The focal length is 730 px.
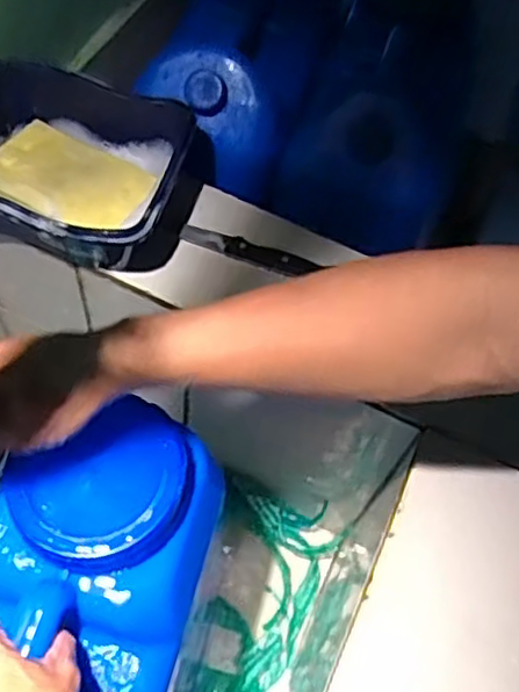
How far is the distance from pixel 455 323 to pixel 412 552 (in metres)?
0.24

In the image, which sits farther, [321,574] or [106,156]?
[321,574]

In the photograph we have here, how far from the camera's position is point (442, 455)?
605 mm

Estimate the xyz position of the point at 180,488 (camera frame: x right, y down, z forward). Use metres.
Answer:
(-0.054, 0.096, 0.505)

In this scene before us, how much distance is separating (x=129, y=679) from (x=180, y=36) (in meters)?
0.73

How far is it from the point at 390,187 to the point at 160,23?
37.1cm

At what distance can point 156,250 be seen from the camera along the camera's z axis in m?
0.67

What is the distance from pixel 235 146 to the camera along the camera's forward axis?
0.72 meters

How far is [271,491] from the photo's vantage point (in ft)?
2.98

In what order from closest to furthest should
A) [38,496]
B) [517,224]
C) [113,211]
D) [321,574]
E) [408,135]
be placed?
[38,496] < [113,211] < [408,135] < [321,574] < [517,224]

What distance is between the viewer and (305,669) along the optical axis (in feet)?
2.71

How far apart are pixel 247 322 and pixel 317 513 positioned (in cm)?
54.2

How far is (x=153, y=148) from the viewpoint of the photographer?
26.22 inches

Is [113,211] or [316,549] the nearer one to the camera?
[113,211]

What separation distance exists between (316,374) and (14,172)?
0.38 metres

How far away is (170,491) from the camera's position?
1.642 ft

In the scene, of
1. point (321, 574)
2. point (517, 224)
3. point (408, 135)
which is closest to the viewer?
point (408, 135)

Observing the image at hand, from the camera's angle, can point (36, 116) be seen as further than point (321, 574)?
No

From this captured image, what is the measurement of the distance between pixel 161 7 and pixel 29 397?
0.62 m

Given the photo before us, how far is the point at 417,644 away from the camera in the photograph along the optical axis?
1.736 feet

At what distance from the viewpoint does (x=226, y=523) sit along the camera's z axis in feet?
2.94

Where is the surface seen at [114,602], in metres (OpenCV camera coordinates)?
(-0.098, 0.172, 0.502)

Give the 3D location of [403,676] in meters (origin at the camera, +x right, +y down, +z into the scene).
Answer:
(0.098, 0.224, 0.518)
